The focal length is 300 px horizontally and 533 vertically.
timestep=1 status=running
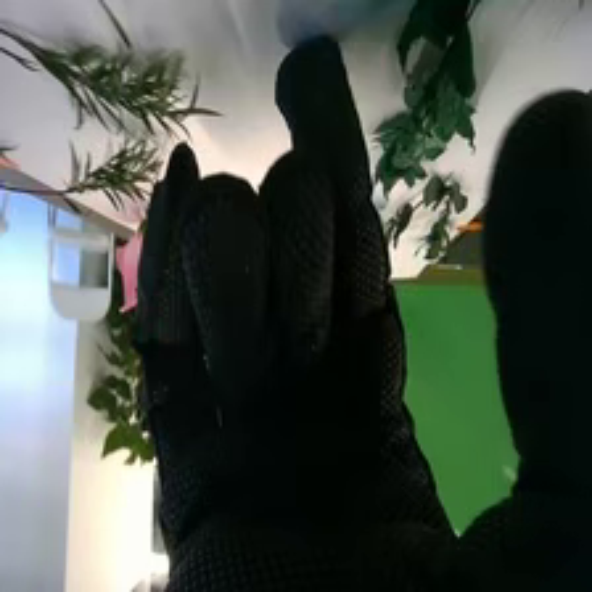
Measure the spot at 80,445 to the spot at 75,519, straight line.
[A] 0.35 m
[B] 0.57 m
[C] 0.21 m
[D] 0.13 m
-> [A] 0.35 m
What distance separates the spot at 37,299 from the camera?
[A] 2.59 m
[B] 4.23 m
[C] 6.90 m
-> [A] 2.59 m
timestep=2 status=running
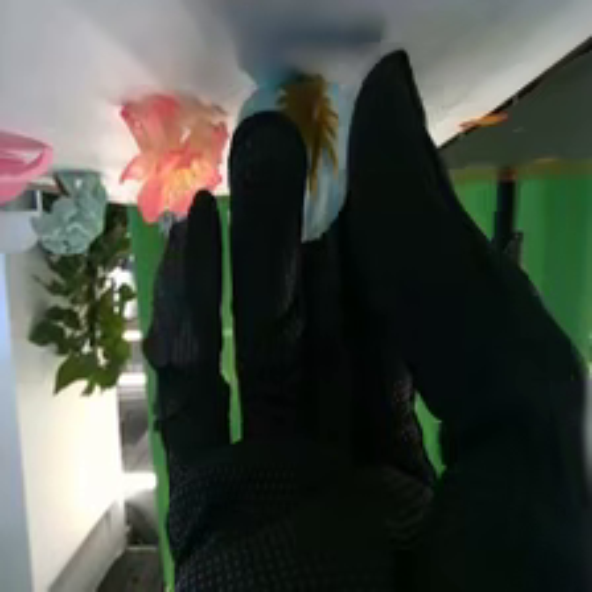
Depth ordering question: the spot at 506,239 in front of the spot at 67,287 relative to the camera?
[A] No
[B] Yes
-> [B] Yes
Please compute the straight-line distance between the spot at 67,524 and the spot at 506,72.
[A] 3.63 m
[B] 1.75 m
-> [A] 3.63 m
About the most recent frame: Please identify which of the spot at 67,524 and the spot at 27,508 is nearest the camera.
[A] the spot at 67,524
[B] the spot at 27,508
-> [B] the spot at 27,508
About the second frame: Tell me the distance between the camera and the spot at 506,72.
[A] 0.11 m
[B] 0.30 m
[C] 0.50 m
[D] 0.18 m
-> [A] 0.11 m
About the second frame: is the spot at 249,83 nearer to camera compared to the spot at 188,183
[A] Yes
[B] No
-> [A] Yes
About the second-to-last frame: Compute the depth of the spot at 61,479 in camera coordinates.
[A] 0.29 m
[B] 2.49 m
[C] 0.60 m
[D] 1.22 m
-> [B] 2.49 m
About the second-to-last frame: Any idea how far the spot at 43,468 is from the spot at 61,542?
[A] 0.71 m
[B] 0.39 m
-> [B] 0.39 m
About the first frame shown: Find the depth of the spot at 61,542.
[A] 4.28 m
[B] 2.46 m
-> [B] 2.46 m
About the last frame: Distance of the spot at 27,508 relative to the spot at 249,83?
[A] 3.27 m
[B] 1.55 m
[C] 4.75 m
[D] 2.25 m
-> [A] 3.27 m
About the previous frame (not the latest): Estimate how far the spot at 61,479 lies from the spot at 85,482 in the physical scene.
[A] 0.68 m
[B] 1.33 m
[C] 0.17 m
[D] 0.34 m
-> [C] 0.17 m
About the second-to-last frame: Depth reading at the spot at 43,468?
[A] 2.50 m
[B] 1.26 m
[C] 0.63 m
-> [A] 2.50 m
